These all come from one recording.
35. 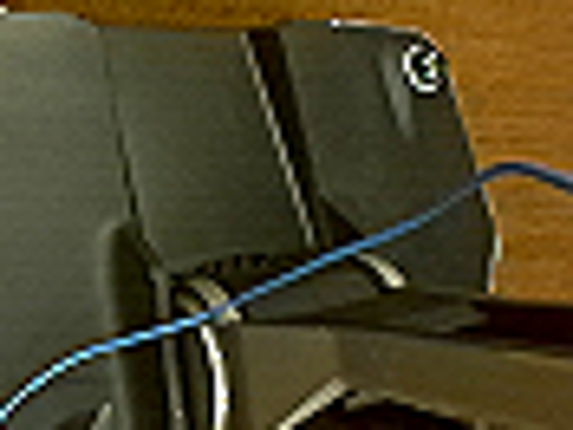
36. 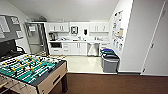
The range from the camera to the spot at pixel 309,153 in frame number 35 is 58.8 cm.
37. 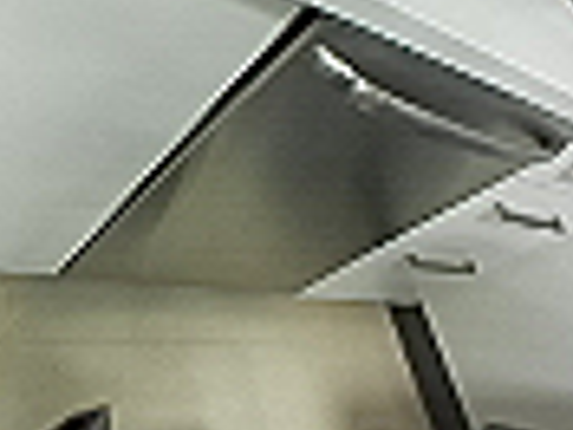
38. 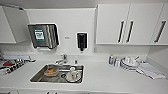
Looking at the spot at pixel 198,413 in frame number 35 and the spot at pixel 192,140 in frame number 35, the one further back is the spot at pixel 192,140 in frame number 35.
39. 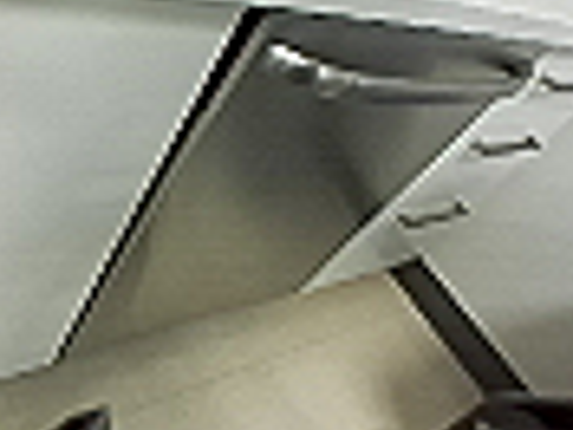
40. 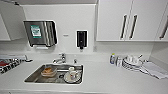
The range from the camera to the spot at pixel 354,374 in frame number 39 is 150.3 cm.
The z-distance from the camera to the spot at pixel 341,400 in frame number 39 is 142.3 cm.
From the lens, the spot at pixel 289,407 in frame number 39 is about 133.2 cm away.
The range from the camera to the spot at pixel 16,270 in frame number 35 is 41.0 cm.
